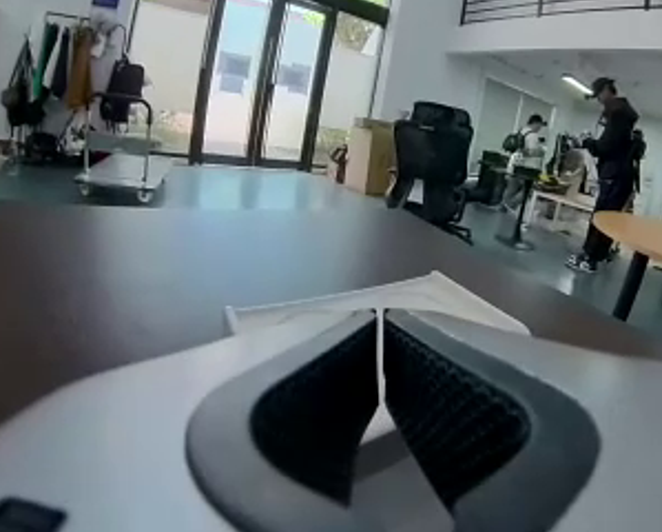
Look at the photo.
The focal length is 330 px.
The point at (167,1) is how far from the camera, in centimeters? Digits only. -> 302.9
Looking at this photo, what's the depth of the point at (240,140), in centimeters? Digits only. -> 433.7
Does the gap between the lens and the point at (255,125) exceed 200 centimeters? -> Yes
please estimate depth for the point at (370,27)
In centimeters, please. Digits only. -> 418.6
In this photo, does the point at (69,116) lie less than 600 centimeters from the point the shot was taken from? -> Yes
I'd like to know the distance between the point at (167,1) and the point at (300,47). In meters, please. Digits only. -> 1.875
